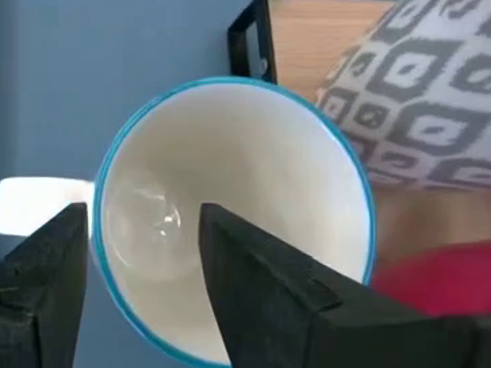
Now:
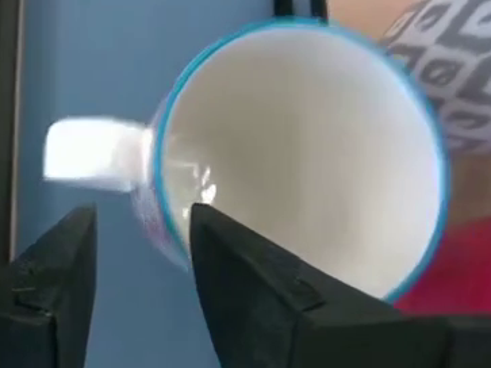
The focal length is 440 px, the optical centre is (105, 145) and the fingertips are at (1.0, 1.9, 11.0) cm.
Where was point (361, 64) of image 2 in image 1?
[294, 115]
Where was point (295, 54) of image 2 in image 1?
[234, 106]
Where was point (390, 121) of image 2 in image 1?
[324, 162]
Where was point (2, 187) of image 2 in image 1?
out of view
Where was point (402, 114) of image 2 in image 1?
[334, 157]
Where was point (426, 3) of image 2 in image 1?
[357, 50]
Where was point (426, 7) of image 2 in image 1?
[357, 54]
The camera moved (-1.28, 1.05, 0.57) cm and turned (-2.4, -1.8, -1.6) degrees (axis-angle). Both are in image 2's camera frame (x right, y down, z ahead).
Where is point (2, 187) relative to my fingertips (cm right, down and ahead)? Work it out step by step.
In image 1: out of view, so can't triangulate
Estimated depth ≈ 19.9 cm
Right of the camera = (x - centre x) × depth / focal length = (2 - 105) × 19.9 / 440 = -4.7 cm
Down from the camera = (y - centre y) × depth / focal length = (187 - 145) × 19.9 / 440 = 1.9 cm
Offset = (right, down, depth) - fingertips = (-4.7, 1.9, 19.9) - (1.0, 1.9, 11.0) = (-5.7, 0.0, 8.9) cm
Would the fingertips close on that exact spot? no
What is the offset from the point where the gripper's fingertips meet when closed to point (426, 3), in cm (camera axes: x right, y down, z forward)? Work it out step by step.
In image 1: (357, 50)
Lens distortion: small
Corrected for the turn = (357, 50) rotated by (2.4, 1.8, 1.6) degrees = (381, 36)
Parallax in x = 381 - 426 = -45 px
Pixels from centre = 381 - 105 = 276 px
Depth = (focal length × move right - pixels from centre × move ahead) / parallax = (440 × (-1.28) - 276 × 0.57) / (-45) = (-563.2 - 157.32) / (-45) = -720.52 / (-45) = 16.0 cm
Right of the camera ≈ 11.9 cm
Down from the camera ≈ -5.2 cm
Offset = (right, down, depth) - fingertips = (11.9, -5.2, 16.0) - (1.0, 1.9, 11.0) = (10.9, -7.1, 5.0) cm
Would the fingertips close on that exact spot? no
